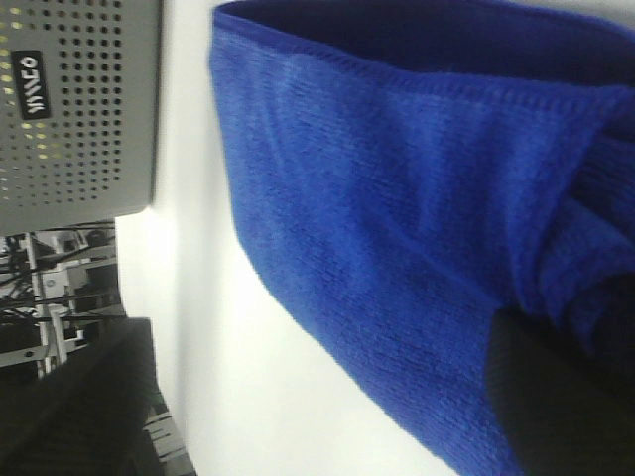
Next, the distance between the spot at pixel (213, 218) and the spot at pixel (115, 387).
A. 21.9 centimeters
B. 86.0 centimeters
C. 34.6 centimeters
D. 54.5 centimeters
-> A
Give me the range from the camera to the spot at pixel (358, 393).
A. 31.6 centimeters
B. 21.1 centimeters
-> B
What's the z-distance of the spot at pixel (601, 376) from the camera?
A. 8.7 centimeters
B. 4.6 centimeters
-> A
